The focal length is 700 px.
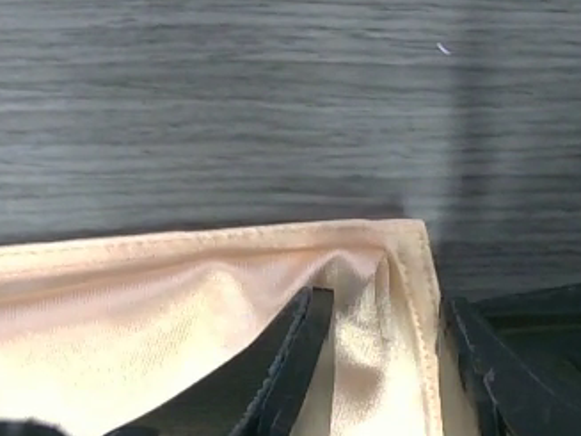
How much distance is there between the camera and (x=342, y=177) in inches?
6.17

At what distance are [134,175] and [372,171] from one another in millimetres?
52

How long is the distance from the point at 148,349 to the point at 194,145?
0.153 ft

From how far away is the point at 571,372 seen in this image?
0.10m

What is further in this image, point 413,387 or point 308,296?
point 413,387

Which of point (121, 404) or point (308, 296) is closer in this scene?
point (308, 296)

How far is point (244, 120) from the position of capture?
15.4 centimetres

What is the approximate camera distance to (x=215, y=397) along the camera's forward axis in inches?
3.58

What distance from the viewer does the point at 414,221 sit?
15.8 cm

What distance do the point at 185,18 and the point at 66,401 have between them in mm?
88

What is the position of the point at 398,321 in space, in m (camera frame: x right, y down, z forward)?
(0.026, 0.024, 0.162)

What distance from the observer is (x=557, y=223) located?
0.16 m

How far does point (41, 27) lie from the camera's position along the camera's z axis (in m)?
0.15

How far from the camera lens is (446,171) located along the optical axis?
6.15 inches

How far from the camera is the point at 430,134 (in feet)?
0.51

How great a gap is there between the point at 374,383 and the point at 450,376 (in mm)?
45

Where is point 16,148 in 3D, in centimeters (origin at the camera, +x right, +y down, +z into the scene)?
(-5.6, -1.4, 15.6)

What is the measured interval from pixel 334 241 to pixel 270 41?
0.149 ft

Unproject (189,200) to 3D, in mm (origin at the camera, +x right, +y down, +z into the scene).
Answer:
(-22, -4, 158)

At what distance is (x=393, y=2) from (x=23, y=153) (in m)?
0.08
